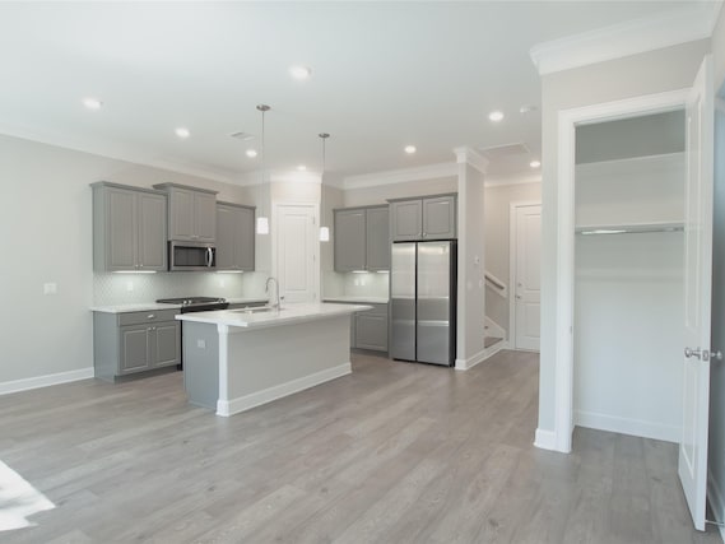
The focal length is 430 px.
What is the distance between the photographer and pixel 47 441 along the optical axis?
3319 millimetres

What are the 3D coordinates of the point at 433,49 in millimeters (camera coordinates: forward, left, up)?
(3140, -517, 1620)

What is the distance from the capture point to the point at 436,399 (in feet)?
14.7

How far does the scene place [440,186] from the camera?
663 cm

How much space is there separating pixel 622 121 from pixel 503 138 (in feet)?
6.45

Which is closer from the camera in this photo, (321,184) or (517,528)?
(517,528)

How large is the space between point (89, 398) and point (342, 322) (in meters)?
2.85

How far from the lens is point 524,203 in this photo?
717cm

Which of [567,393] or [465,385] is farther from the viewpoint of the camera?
[465,385]

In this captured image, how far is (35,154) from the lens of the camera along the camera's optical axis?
477cm

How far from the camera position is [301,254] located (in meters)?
7.05

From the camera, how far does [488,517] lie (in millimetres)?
2342

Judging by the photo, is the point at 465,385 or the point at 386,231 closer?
the point at 465,385

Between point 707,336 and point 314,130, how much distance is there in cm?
407

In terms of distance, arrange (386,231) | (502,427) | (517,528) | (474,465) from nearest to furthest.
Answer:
(517,528), (474,465), (502,427), (386,231)

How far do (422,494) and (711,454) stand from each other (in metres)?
1.75

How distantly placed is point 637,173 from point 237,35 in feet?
10.7

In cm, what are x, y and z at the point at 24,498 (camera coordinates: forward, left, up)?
(249, 197, -132)

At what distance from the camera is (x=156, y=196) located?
18.6 ft

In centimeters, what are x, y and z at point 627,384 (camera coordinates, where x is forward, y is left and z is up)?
(359, -219, -93)

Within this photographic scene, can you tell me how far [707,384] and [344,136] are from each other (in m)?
4.19

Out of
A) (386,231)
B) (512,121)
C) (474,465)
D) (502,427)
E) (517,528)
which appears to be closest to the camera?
(517,528)

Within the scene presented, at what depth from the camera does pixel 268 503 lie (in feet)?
8.06
